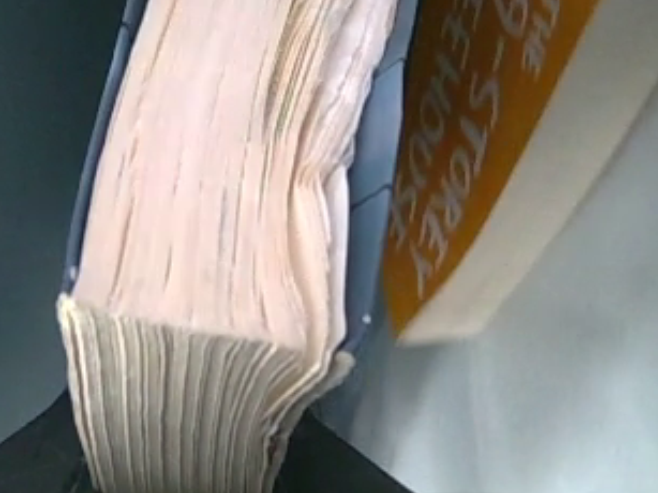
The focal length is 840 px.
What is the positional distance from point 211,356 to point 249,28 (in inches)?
1.33

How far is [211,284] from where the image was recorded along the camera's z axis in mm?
77

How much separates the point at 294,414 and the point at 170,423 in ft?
0.040

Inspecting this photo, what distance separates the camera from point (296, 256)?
0.081 meters

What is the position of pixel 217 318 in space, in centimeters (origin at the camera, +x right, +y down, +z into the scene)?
(-1.0, 0.7, 7.6)

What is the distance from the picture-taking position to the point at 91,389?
0.079 m

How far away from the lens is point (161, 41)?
3.32 inches

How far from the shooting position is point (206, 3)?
0.285 ft

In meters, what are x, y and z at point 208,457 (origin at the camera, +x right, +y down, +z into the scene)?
(-0.012, 0.021, 0.084)

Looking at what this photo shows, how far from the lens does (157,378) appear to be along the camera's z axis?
0.255 feet

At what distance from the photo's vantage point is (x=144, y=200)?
78 mm

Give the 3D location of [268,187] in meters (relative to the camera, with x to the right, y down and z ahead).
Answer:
(-0.006, -0.006, 0.081)

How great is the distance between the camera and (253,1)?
87 mm

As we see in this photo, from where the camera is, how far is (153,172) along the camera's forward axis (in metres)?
0.079
